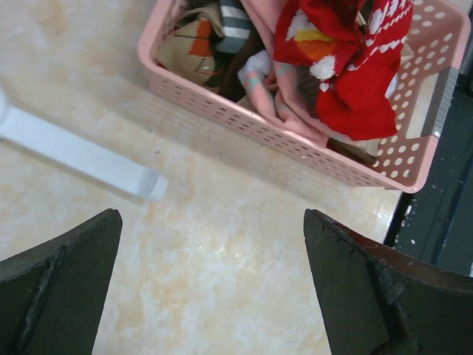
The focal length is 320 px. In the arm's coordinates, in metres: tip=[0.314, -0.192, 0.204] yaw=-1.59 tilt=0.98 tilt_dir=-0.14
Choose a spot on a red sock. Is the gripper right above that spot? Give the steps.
Red sock: at (351, 66)
Spot straight below the gripper: (177, 214)
Offset right in the picture ≈ 0.118 m
Offset up in the picture ≈ 0.112 m
Picture right, in the arm's axes = (cos(yaw), sin(yaw)) = (cos(-1.59), sin(-1.59)) = (-0.019, -1.000)
Picture up, in the arm's axes = (-sin(yaw), cos(yaw)) = (1.000, -0.019)
Move = offset right * picture right + offset up * picture up = 0.118 * (-0.019, -1.000) + 0.112 * (1.000, -0.019) = (0.110, -0.120) m
New position = tip + move = (0.314, -0.192) + (0.110, -0.120) = (0.424, -0.312) m
Length of the move = sqrt(0.110^2 + (-0.120)^2) = 0.163 m
Lined up (within 0.02 m)? 0.163 >= 0.02, so no
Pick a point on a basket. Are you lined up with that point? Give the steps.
Basket: at (306, 140)
Spot straight below the gripper: (177, 214)
Offset right in the picture ≈ 0.107 m
Offset up in the picture ≈ 0.066 m
Picture right, in the arm's axes = (cos(yaw), sin(yaw)) = (cos(-1.59), sin(-1.59)) = (-0.019, -1.000)
Picture up, in the arm's axes = (-sin(yaw), cos(yaw)) = (1.000, -0.019)
Move = offset right * picture right + offset up * picture up = 0.107 * (-0.019, -1.000) + 0.066 * (1.000, -0.019) = (0.064, -0.108) m
New position = tip + move = (0.314, -0.192) + (0.064, -0.108) = (0.378, -0.300) m
Length of the move = sqrt(0.064^2 + (-0.108)^2) = 0.126 m
Lined up (within 0.02 m)? 0.126 >= 0.02, so no
